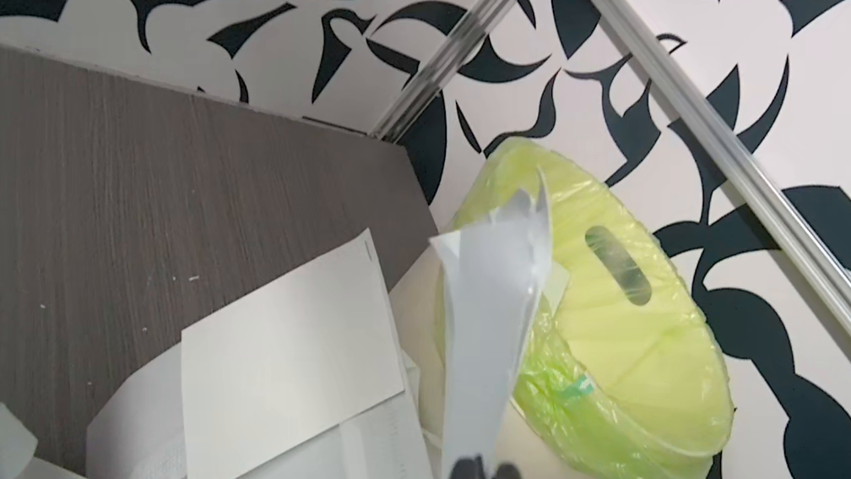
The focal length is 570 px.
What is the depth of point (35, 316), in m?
0.430
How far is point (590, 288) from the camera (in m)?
0.578
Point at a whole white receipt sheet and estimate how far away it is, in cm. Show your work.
Position in the image: (290, 358)
Opposite edges: (184, 416), (389, 308)
Span in the image = √((389 − 184)² + (416 − 308)²) = 232 px
Physical span ≈ 12.8 cm
Depth = focal length × physical span / span in the image = 570 × 12.8 / 232 = 31.4 cm
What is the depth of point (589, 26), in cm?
78.2
